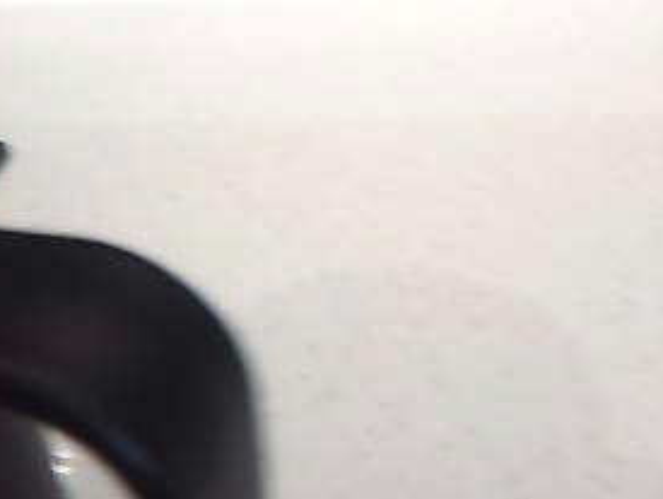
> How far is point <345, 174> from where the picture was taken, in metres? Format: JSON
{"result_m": 0.287}
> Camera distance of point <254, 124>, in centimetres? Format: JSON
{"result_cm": 31.2}
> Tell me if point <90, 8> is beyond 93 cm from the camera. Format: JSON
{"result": false}
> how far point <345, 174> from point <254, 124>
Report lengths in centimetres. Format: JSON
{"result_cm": 4.0}
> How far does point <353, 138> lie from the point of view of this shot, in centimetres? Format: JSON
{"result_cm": 30.1}
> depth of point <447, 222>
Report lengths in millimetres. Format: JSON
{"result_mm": 266}
